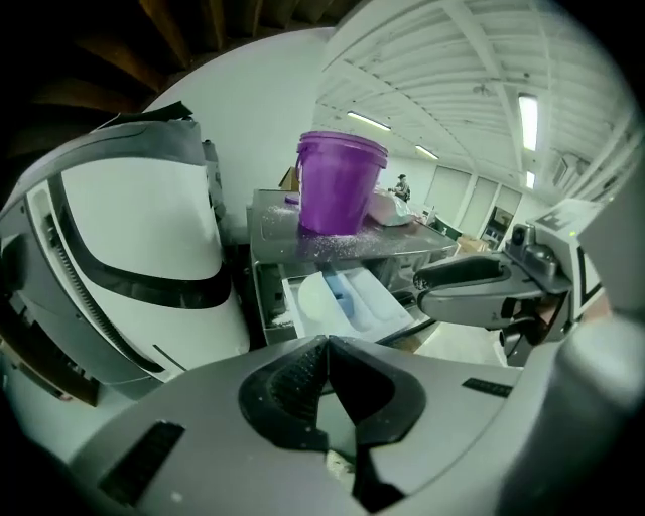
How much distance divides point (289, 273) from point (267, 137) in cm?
144.9

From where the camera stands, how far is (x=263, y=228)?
0.255m

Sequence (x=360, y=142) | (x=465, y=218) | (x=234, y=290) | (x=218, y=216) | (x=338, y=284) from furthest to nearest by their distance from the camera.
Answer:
(x=465, y=218) → (x=218, y=216) → (x=234, y=290) → (x=338, y=284) → (x=360, y=142)

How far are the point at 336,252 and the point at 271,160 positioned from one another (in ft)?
4.651

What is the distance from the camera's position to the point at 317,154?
204mm

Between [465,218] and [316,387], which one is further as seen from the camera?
[465,218]

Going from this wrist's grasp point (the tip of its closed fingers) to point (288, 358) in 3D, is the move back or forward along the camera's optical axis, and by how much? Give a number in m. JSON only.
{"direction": "back", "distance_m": 0.037}

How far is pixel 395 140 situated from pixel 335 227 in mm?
5218

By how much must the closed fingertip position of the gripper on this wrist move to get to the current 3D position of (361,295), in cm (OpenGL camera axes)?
(5.1, -0.4, -13.1)

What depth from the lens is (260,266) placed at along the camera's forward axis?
18.2cm

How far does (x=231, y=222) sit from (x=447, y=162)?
19.867ft

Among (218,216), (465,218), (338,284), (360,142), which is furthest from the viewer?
(465,218)

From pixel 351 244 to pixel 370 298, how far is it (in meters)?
0.095

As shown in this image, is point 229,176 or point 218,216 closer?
point 218,216

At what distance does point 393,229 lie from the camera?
383 mm

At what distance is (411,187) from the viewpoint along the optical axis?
4.750 metres

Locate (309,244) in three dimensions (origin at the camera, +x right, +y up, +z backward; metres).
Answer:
(-0.022, 0.024, -0.231)

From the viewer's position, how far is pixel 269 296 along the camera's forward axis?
0.222m

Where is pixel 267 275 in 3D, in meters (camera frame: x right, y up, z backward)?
(-0.076, -0.020, -0.195)

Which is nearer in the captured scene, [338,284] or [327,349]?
[327,349]

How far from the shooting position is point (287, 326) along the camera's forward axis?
25.0 cm

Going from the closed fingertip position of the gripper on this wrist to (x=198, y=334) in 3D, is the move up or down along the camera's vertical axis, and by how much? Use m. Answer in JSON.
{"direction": "down", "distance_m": 0.150}

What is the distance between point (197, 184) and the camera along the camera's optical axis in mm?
274

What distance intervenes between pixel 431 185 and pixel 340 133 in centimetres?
615.7

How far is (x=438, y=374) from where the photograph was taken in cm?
4.7

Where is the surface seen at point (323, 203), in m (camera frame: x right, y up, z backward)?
(-0.003, 0.096, -0.247)

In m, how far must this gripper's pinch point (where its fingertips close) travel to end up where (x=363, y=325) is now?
0.106
